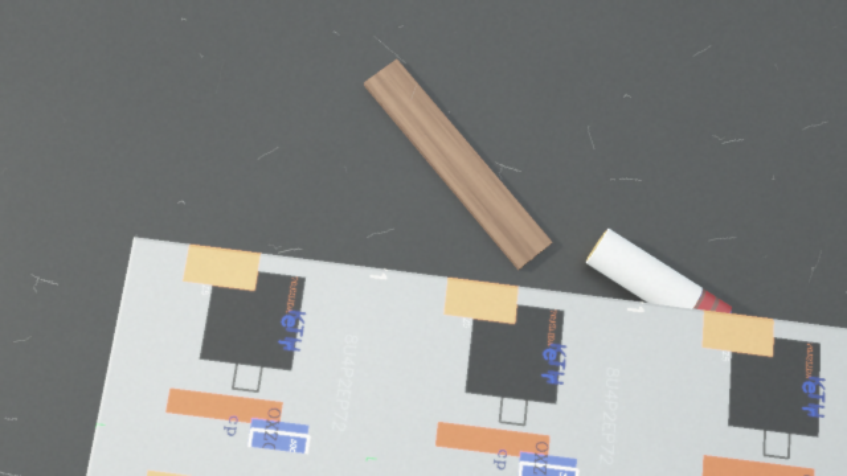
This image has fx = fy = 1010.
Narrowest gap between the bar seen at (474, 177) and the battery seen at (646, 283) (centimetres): 1.3
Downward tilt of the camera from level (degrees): 75
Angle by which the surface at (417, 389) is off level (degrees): 0
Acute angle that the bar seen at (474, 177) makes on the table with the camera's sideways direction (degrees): 51
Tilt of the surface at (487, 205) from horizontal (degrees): 0
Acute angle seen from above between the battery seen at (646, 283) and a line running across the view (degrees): 33
